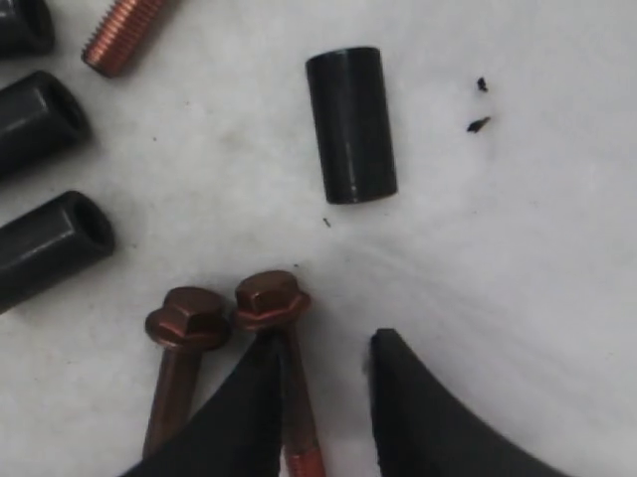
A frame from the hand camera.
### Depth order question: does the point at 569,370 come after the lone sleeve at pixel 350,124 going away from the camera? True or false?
true

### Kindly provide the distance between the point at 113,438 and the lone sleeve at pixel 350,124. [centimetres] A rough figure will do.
10 cm

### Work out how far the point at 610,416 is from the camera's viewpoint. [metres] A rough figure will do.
0.14 m

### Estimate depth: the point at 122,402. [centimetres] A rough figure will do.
13 cm

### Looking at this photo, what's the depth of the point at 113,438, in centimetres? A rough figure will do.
13 cm

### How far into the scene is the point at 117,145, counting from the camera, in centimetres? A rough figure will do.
12 cm

